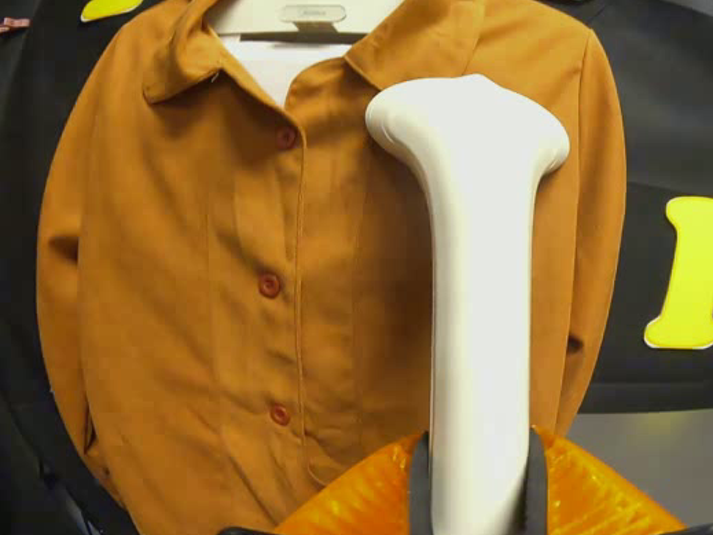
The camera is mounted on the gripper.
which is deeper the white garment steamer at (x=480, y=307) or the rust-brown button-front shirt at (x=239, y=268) the rust-brown button-front shirt
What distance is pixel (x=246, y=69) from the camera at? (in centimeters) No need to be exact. 26 centimeters
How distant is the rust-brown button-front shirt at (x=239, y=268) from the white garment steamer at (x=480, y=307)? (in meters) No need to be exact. 0.19 meters
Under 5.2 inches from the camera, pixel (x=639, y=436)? no
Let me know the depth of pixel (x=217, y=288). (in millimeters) 276 millimeters
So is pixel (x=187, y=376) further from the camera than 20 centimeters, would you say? yes
